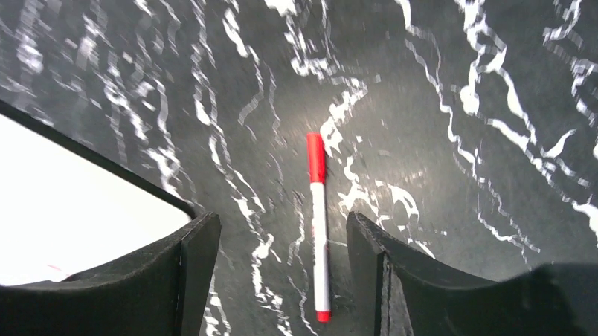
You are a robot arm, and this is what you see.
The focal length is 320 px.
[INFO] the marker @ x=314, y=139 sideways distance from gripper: Right by 22 mm.
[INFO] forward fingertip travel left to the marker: 107 mm.
